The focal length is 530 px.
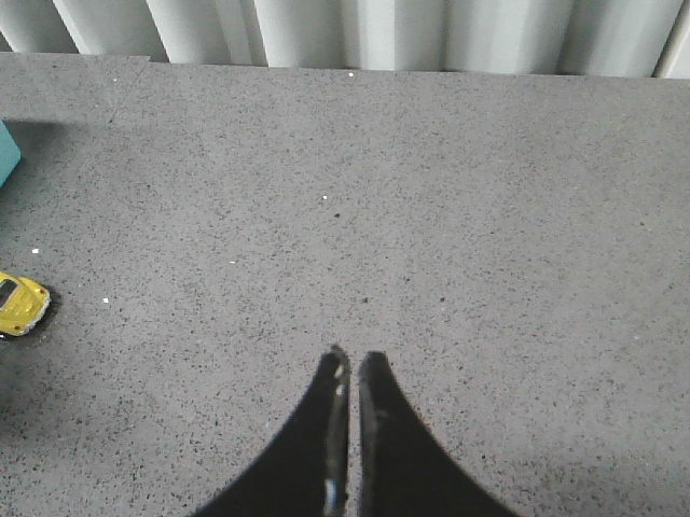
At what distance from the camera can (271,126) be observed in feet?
1.834

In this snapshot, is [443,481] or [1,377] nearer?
[443,481]

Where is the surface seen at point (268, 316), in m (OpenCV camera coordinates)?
(-0.063, 0.055, 0.417)

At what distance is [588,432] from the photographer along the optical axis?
34.5cm

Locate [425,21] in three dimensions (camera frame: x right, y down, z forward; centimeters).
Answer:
(8.0, -23.9, 56.0)

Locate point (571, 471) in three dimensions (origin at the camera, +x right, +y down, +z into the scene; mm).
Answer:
(139, 140, 332)

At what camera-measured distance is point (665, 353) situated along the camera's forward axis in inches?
14.68

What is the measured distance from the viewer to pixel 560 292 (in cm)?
40.9

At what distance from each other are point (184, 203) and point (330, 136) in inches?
6.28

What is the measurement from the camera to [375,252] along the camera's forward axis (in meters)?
0.447

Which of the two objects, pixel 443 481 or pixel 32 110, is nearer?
pixel 443 481

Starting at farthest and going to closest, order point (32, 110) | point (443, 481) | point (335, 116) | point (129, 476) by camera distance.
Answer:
point (32, 110) → point (335, 116) → point (129, 476) → point (443, 481)

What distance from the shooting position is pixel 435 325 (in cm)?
40.0

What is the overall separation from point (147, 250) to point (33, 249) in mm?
105

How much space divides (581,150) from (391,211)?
0.625ft

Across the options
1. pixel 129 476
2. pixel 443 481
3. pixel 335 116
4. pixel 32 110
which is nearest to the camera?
pixel 443 481

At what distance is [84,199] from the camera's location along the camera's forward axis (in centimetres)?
51.2

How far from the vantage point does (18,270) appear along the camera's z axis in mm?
462

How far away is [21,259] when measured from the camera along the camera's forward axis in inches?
18.55

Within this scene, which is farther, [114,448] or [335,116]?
[335,116]

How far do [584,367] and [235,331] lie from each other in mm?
257

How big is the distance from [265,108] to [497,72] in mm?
259

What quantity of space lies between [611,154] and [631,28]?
0.138m
